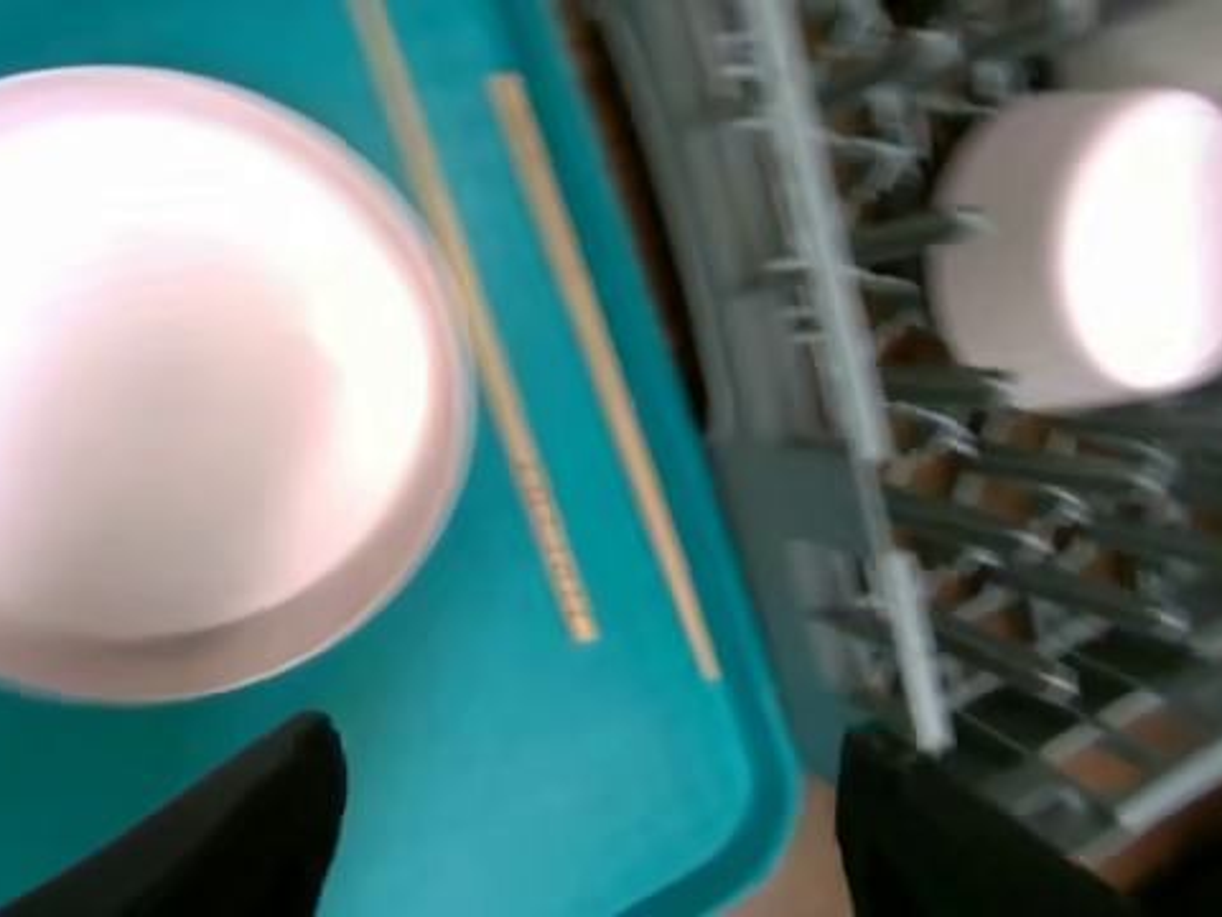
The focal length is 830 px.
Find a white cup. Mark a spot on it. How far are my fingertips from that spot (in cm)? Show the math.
Where the fingertips would meet: pixel (584, 753), depth ≈ 9.5 cm
White cup: pixel (1108, 294), depth ≈ 26.1 cm
Forward = object depth − fingertip depth = 26.1 − 9.5 = 16.6 cm
Right of the fingertips ≈ 16.5 cm
Down from the fingertips ≈ -8.7 cm
Distance = √(forward² + right² + down²) = √(16.6² + 16.5² + (-8.7)²) = 25.0 cm
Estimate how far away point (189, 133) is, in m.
0.24
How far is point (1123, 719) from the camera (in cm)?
32.5
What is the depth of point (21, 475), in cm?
25.0
